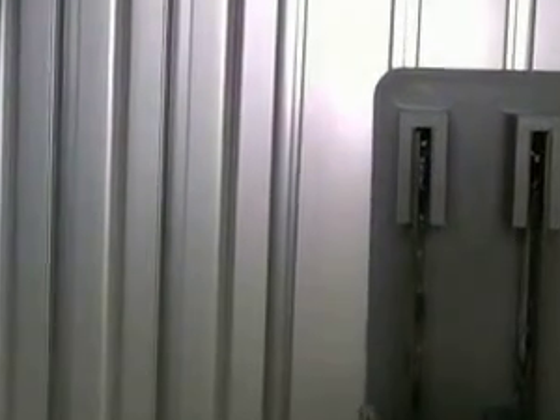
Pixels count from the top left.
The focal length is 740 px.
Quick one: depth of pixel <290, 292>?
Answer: 26.8 cm
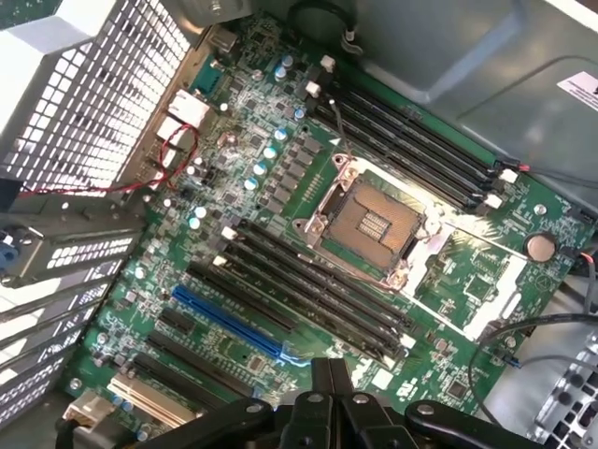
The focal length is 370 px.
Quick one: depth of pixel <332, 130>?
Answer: 26.8 cm
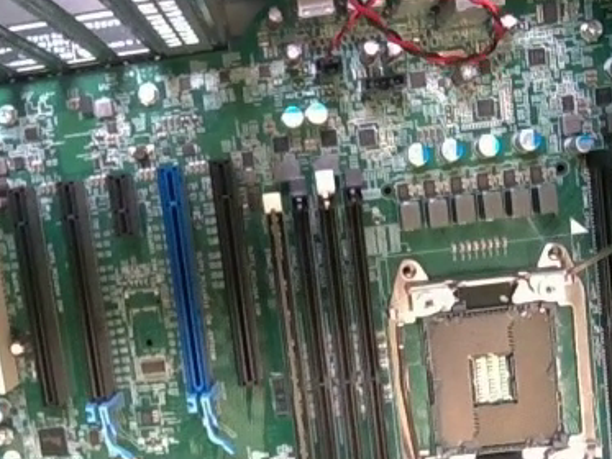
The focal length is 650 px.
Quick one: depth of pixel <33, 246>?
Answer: 24.8 cm
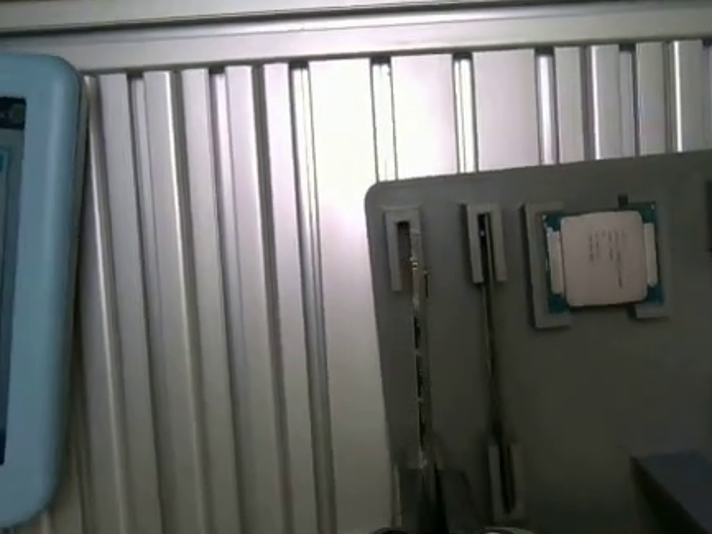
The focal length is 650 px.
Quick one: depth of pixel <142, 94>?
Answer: 31.9 cm
